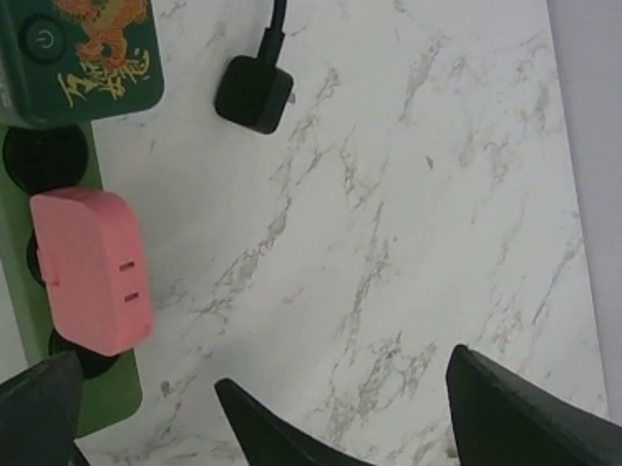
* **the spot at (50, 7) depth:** 211 mm
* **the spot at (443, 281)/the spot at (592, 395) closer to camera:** the spot at (443, 281)
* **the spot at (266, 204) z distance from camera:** 395 mm
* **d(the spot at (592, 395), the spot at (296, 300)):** 475 mm
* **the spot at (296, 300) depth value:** 424 mm
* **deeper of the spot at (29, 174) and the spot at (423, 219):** the spot at (423, 219)
